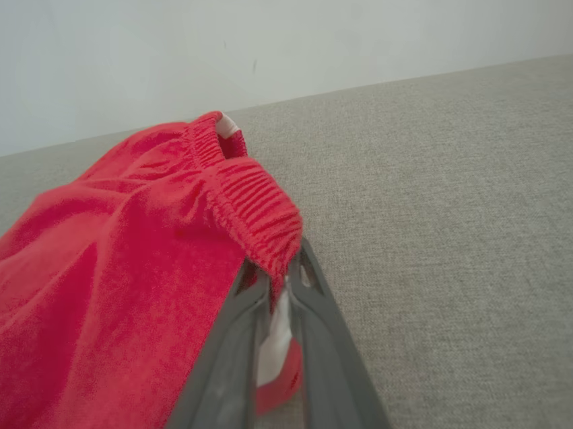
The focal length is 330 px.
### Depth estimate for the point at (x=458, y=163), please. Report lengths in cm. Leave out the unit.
19.5

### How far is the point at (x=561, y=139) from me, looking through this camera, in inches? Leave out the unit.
7.7

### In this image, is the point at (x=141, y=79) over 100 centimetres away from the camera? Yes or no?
No.

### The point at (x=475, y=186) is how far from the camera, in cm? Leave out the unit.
17.7

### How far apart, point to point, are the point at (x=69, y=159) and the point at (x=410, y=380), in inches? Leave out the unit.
14.6

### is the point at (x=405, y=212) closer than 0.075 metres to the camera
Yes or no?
No.

